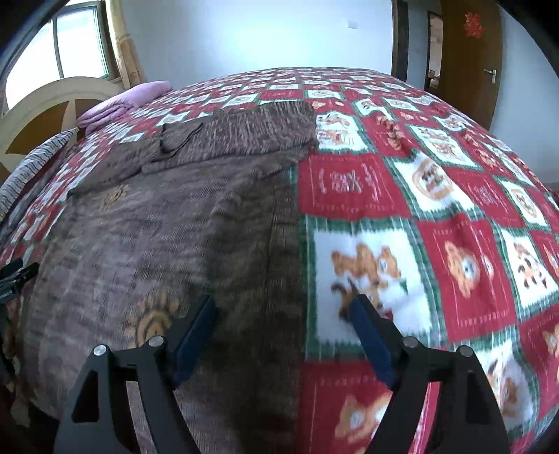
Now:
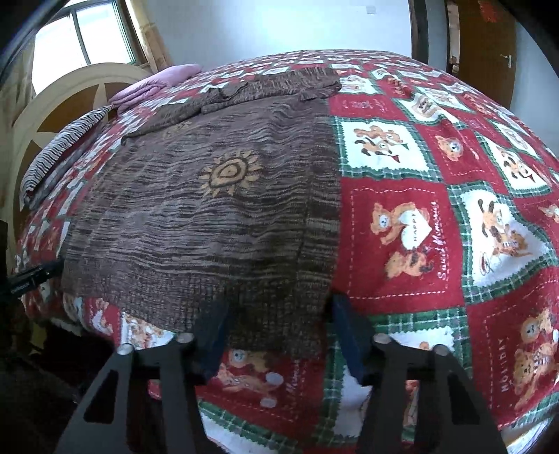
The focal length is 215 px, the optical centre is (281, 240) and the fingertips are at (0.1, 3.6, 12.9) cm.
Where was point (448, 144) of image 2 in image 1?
[460, 261]
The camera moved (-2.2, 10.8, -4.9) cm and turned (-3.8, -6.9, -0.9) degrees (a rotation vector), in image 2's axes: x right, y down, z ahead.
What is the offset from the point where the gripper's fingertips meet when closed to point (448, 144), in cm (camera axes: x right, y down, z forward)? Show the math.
Match in image 1: (460, 261)
Lens distortion: too large to triangulate
Depth ≈ 15.3 cm
Right of the camera ≈ 17.1 cm
Down from the camera ≈ -9.9 cm
Offset = (right, down, depth) - fingertips = (17.1, -9.9, 15.3) - (0.1, 3.6, 12.9) = (17.0, -13.5, 2.4) cm
Would closing now pinch that exact spot? no
